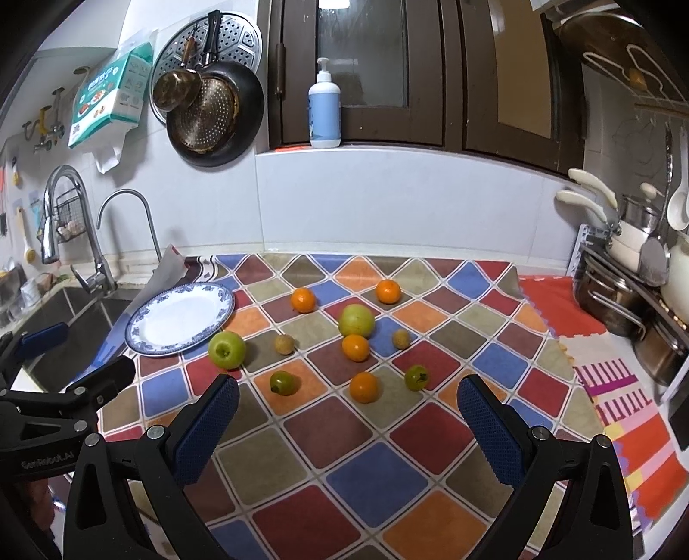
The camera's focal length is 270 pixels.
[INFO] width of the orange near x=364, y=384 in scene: 3.1 cm.
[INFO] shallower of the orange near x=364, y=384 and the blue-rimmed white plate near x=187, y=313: The orange.
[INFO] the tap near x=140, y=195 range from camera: 38.3 cm.
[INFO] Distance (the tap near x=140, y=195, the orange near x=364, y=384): 53.9 cm.
